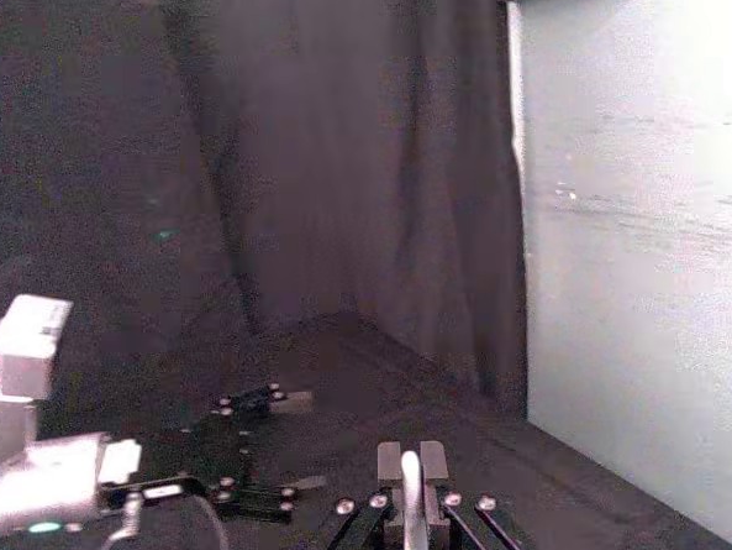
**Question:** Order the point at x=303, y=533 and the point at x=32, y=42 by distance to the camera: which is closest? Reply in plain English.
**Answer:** It's the point at x=303, y=533.

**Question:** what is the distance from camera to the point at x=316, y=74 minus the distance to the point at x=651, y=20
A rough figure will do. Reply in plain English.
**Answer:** By about 6 inches.

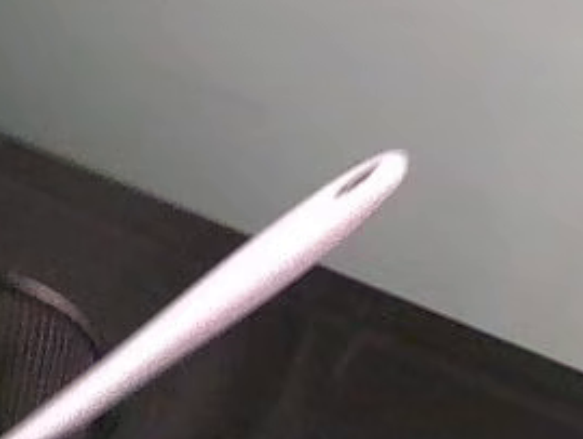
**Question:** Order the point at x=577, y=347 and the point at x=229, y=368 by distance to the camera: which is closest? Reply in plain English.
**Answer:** It's the point at x=229, y=368.

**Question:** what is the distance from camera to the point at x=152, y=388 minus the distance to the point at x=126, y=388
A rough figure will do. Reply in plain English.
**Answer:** By about 7 inches.

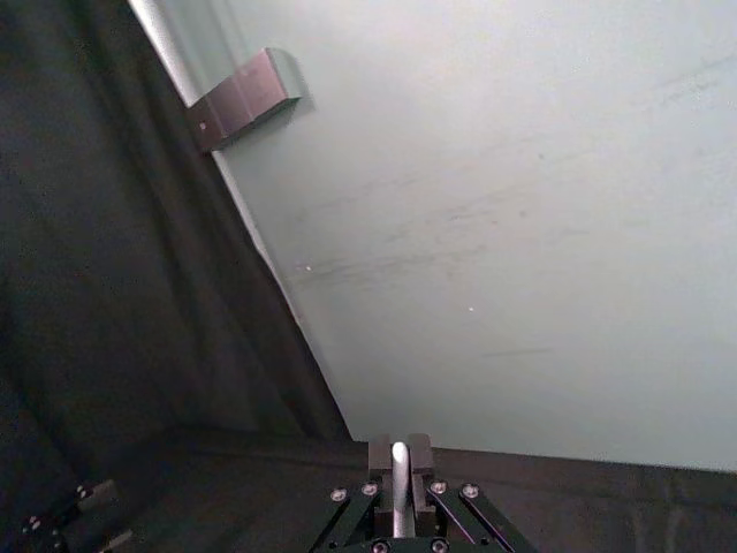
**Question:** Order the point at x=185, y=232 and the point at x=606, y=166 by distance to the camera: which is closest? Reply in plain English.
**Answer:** It's the point at x=606, y=166.

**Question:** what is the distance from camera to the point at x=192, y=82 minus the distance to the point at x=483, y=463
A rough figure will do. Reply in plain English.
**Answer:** By about 17 inches.

